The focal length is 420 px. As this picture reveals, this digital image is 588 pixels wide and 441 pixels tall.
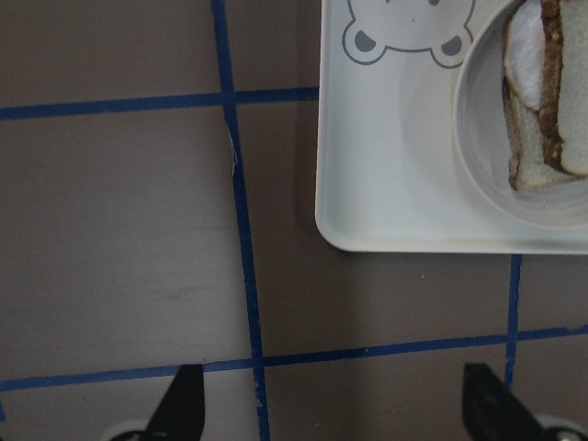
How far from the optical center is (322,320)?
39.2 cm

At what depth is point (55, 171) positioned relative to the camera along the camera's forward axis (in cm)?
34.7

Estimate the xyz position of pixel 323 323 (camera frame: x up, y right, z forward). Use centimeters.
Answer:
(-9.6, 2.4, 39.3)

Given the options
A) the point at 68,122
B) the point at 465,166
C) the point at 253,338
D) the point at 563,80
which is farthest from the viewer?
the point at 253,338

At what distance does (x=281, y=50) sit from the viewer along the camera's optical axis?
338mm

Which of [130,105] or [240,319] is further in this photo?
[240,319]

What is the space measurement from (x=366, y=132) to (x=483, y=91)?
0.103 m

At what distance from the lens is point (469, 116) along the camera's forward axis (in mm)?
358

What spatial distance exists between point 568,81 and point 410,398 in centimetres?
30.9

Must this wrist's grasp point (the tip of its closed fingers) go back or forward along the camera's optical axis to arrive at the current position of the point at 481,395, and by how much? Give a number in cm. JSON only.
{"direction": "back", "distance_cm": 3.0}

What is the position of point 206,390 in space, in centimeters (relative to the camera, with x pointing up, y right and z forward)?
(-16.1, -8.7, 40.1)

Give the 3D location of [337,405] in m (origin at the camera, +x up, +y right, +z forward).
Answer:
(-0.181, 0.039, 0.413)

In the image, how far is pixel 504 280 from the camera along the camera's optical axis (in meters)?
0.394

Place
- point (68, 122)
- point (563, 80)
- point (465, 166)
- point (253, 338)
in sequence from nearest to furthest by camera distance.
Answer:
1. point (563, 80)
2. point (68, 122)
3. point (465, 166)
4. point (253, 338)

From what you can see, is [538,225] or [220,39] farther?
[538,225]

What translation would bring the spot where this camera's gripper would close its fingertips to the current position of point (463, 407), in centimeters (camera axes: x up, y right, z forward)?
(-0.6, 4.5, -1.5)

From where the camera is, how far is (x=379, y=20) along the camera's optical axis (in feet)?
1.104

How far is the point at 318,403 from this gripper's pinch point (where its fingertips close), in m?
0.278

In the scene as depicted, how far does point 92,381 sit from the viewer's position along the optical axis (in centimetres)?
39.1

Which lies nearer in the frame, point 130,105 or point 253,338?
point 130,105

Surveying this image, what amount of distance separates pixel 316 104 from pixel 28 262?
279mm

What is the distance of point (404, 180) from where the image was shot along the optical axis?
36.7cm

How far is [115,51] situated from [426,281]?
326mm

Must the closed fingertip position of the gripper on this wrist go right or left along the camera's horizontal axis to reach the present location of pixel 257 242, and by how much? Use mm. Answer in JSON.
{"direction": "left", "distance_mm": 47}

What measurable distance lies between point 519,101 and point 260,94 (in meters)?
0.207

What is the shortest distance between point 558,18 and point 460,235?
181 millimetres

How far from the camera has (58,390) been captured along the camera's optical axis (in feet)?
1.284
